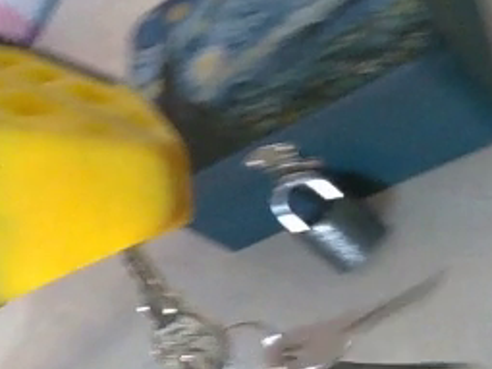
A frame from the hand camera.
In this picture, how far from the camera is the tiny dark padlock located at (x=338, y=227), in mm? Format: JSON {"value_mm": 337}
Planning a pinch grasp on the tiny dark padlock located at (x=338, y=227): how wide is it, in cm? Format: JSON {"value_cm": 3.0}
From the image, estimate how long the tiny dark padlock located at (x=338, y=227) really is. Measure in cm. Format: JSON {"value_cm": 7.0}
